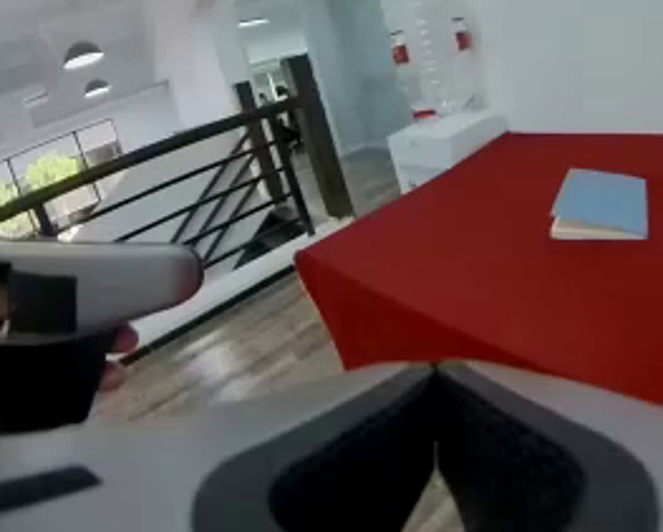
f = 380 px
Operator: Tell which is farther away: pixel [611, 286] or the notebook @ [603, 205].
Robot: notebook @ [603, 205]
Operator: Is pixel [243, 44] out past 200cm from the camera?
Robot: yes
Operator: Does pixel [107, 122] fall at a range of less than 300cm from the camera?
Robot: no
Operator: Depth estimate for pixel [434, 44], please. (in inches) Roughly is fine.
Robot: 38
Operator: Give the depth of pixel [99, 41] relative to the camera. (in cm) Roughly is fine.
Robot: 518
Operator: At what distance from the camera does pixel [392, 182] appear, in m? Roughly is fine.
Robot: 3.87
